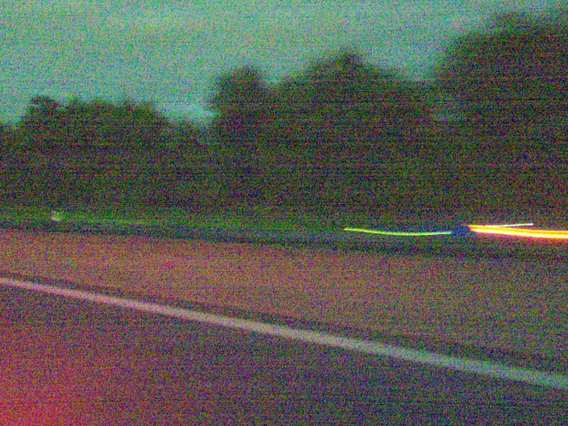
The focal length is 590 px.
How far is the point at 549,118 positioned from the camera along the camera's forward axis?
27922mm

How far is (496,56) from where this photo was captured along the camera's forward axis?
2917 centimetres

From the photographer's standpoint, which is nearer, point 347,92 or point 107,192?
point 347,92

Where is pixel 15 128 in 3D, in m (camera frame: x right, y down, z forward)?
(-26.08, -7.94, 55.01)

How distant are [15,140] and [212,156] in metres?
25.4

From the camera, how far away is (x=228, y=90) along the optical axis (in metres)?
39.1

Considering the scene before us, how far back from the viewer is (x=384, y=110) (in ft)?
110

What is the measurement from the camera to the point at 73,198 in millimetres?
50676

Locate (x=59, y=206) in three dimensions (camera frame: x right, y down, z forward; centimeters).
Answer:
(-2067, -58, 5292)

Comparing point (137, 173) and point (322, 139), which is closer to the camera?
point (322, 139)

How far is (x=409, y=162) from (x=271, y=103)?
9875mm

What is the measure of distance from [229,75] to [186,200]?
908 centimetres

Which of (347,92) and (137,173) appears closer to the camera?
(347,92)

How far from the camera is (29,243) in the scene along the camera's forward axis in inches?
416

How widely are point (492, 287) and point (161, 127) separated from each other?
1616 inches

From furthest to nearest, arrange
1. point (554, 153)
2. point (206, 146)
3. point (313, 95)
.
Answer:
point (206, 146), point (313, 95), point (554, 153)

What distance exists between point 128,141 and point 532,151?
3027 centimetres

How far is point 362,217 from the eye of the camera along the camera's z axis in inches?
1321

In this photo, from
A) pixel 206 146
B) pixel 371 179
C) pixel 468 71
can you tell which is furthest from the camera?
pixel 206 146

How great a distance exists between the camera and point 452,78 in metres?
28.7

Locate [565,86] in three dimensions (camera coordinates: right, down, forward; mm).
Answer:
(13160, -5792, 28348)

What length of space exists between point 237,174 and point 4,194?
30398mm

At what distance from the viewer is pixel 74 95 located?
5284 cm
